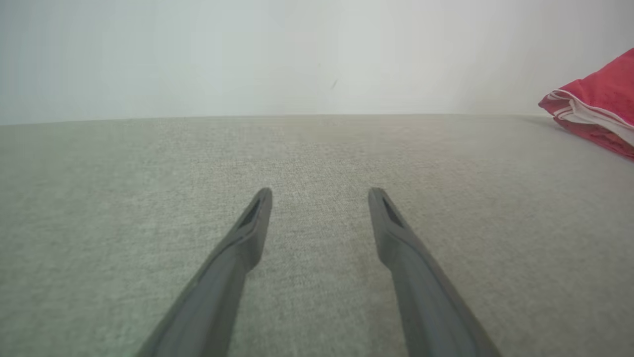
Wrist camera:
Question: When you look at this photo, can you tell me which of the two, pixel 85,251 or the pale wall at 247,49, is positioned farther away from the camera that took it?
Answer: the pale wall at 247,49

Question: Estimate depth: pixel 551,321. Give it in mm. Roughly is fine.
Answer: about 85 mm

Question: distance from camera to pixel 349,290 in mm? Roughly is fine.
Answer: about 88 mm

Question: What's the as-the-crow-flies distance from pixel 349,290 to the pale wall at 247,49 in mm? Roughly is fine.
Answer: about 380 mm

Question: Estimate, in the real 3D scene, the distance from pixel 85,251 to pixel 133,36. Give it in mm. Roughly is fine.
Answer: about 344 mm

Question: Depth reading at pixel 133,36 in mm? Roughly is fine.
Answer: about 312 mm

Question: what is distance between pixel 343,251 and pixel 119,287
Give it in mm. Roughly is fine.
Answer: about 83 mm

